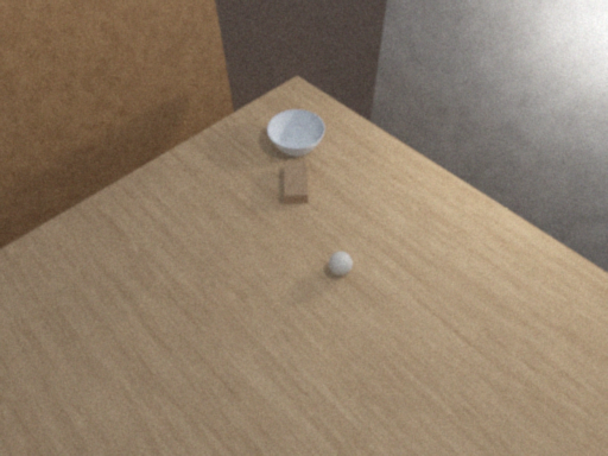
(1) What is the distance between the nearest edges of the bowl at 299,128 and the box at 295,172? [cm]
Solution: 2.2
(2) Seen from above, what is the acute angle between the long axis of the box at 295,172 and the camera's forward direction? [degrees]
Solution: 0
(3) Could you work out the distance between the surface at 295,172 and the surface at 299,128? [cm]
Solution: 14.6
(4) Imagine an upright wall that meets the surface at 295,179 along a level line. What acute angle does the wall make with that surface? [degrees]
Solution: 90
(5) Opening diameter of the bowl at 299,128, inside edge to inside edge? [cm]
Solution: 11.5
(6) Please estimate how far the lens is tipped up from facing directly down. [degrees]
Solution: 36
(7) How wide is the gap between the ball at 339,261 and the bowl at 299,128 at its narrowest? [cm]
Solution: 24.2
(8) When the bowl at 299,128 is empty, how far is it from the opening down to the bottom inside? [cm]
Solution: 4.0
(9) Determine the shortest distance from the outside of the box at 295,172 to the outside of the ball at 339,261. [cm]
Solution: 13.7
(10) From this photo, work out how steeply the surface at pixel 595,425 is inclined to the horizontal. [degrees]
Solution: 0
